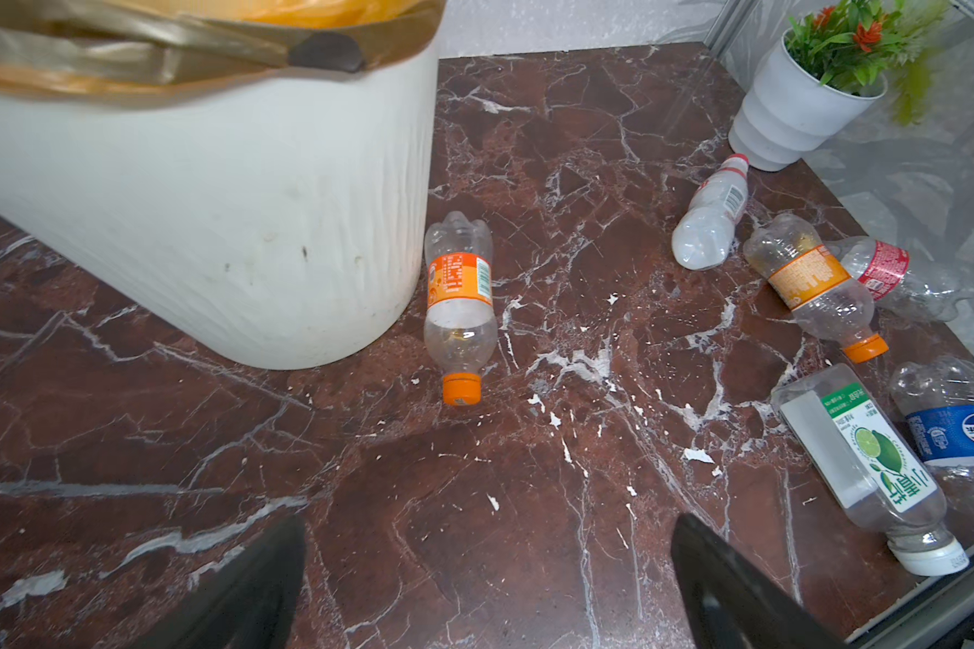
Query: In this image, is the white red-capped bottle seen at [703, 236] less than 690 millimetres from the tips of the fingers?
Result: Yes
